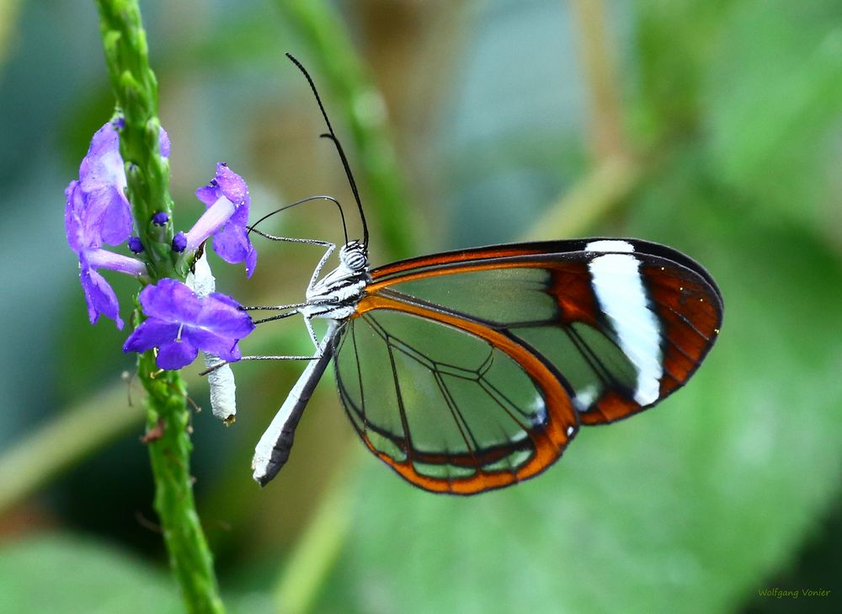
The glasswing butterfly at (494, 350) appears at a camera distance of 107 mm.
